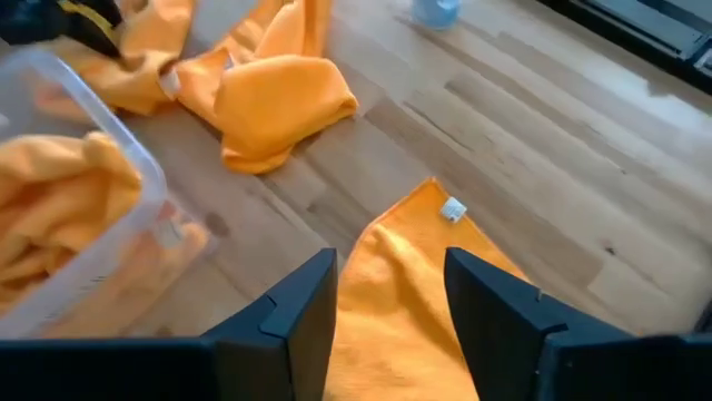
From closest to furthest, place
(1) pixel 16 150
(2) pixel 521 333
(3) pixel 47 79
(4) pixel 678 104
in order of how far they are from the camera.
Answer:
(2) pixel 521 333
(1) pixel 16 150
(3) pixel 47 79
(4) pixel 678 104

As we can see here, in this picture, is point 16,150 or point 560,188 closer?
point 16,150

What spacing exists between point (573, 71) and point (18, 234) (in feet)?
1.789

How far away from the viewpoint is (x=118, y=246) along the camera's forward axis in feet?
0.758

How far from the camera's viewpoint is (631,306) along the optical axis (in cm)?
33.5

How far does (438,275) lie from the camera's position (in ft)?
1.130

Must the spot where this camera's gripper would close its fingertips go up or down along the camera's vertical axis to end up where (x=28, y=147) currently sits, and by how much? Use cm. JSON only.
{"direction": "up", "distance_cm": 5.5}

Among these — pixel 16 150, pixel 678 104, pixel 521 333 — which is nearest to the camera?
pixel 521 333

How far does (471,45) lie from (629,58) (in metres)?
0.186

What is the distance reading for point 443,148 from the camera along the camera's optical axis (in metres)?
0.397

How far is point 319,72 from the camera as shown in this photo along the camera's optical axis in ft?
1.272

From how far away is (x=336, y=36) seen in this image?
1.502ft

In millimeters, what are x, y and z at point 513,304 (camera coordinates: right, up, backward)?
(29, -20, -70)

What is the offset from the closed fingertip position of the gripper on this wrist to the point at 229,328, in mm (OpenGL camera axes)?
(-33, -3, 49)

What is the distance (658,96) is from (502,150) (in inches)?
7.69

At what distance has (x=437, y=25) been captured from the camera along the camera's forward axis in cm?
44.7

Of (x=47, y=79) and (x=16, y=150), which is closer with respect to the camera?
(x=16, y=150)

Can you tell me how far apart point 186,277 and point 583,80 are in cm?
49.0

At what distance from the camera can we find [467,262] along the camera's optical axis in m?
0.093

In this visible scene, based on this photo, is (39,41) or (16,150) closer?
(16,150)

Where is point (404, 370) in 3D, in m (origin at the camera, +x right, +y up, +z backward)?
(0.035, -0.142, -0.304)

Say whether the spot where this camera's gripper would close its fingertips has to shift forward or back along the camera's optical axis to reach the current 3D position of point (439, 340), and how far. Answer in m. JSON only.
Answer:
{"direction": "forward", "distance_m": 0.207}

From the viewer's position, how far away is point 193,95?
40.7cm

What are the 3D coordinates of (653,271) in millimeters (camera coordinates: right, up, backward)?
(280, -67, -345)

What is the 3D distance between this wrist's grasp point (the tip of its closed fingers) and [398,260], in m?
0.237

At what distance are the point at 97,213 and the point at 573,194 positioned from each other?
42.4 cm
